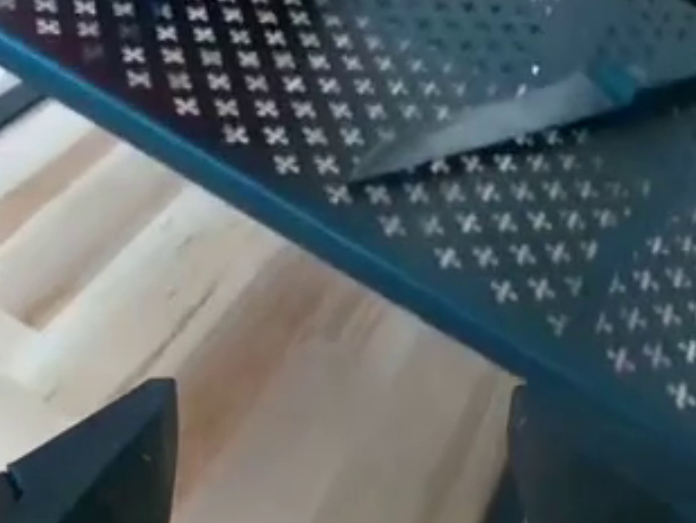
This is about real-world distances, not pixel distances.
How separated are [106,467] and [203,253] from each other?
27.0 centimetres

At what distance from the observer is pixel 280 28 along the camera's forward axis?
0.231 meters

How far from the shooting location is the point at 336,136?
0.205 meters

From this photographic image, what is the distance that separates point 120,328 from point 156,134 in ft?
0.443

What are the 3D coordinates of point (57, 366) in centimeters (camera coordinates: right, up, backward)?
(-11.7, -4.2, -28.2)

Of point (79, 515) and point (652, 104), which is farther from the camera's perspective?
point (652, 104)

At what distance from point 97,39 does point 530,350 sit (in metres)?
0.144

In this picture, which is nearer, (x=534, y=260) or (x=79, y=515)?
(x=79, y=515)

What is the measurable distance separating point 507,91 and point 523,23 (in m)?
0.044

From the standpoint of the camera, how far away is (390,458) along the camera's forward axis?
30.0 cm

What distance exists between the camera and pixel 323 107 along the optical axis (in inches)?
8.34

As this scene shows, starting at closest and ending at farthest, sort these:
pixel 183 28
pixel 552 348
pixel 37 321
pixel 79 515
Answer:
pixel 79 515, pixel 552 348, pixel 183 28, pixel 37 321

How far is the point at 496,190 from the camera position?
0.688ft

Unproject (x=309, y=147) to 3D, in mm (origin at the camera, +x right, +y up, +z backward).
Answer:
(-11, 30, -199)

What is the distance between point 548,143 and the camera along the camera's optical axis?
0.230 m

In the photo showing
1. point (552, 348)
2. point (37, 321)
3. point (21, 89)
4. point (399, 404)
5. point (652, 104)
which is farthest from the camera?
point (21, 89)

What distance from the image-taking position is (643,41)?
27.3 centimetres

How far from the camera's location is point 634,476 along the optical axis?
7.7 cm

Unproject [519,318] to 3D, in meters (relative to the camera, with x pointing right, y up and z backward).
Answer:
(0.041, -0.014, -0.182)

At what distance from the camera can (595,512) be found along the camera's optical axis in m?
0.083

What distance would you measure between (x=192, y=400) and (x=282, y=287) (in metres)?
0.074

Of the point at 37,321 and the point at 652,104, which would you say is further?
the point at 37,321
